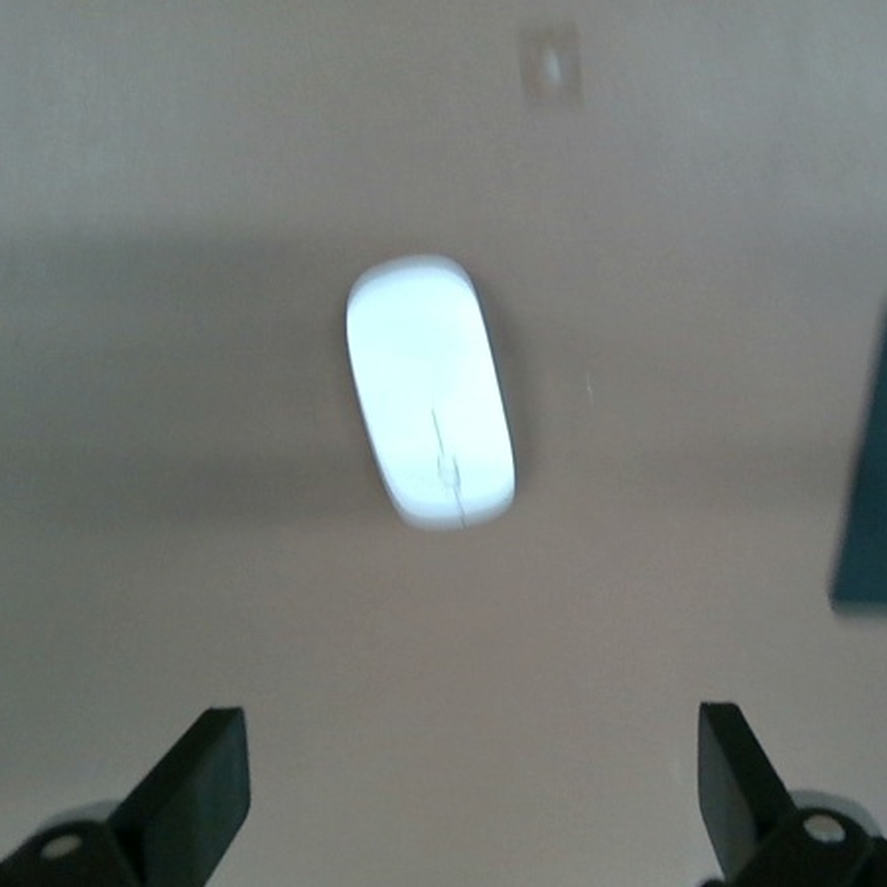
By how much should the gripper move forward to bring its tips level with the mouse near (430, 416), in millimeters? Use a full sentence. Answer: The approach-axis offset between the TCP and the mouse near (430, 416) is 177 millimetres.
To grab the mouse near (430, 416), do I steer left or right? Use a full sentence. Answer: Relative to the end effector, the mouse near (430, 416) falls on the left.
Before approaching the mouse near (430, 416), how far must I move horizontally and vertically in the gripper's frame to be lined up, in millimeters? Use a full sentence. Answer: The in-plane displacement from the gripper axis to the mouse near (430, 416) amounts to 31 millimetres left and 53 millimetres up.
